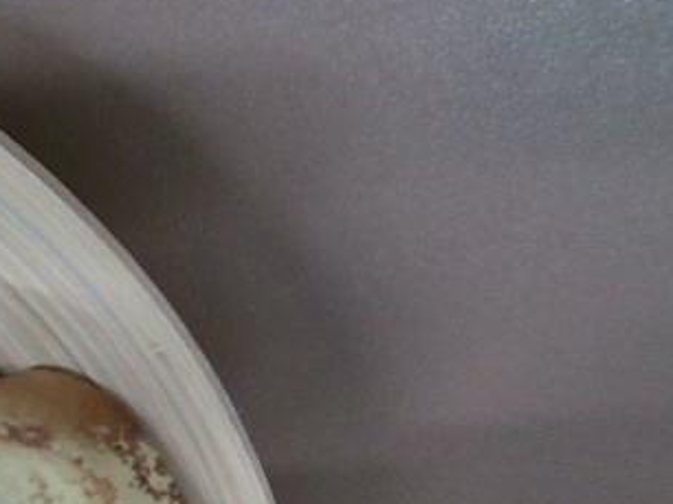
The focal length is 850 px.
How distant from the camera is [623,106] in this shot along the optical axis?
0.180m

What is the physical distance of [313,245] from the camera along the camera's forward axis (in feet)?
0.591

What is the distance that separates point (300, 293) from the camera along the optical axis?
0.182 meters

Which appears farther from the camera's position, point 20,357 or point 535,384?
point 535,384

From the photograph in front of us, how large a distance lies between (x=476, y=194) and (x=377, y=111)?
2.7cm

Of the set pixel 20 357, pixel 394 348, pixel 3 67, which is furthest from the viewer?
pixel 394 348

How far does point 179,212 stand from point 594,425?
10.3cm

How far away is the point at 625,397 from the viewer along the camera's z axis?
195 millimetres

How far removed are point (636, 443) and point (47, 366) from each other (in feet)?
0.430

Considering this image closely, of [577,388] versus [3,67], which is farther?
[577,388]

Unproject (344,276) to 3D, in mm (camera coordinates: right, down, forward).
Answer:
(1, 5, 182)

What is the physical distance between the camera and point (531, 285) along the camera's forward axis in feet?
0.613

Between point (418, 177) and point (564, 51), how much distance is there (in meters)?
0.036

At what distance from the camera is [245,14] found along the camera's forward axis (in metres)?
0.169

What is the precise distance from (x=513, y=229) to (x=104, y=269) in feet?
0.290

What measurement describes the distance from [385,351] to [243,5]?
7.7 cm

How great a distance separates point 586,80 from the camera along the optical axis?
178 mm

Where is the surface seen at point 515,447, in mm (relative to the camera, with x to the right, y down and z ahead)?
(40, 44, 195)

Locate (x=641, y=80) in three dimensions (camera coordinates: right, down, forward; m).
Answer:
(0.059, -0.033, 0.180)

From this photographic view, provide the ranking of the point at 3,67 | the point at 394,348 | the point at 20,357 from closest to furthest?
1. the point at 20,357
2. the point at 3,67
3. the point at 394,348

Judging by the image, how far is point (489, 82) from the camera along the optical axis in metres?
0.177

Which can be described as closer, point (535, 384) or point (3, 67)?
point (3, 67)

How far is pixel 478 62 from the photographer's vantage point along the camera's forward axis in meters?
0.175
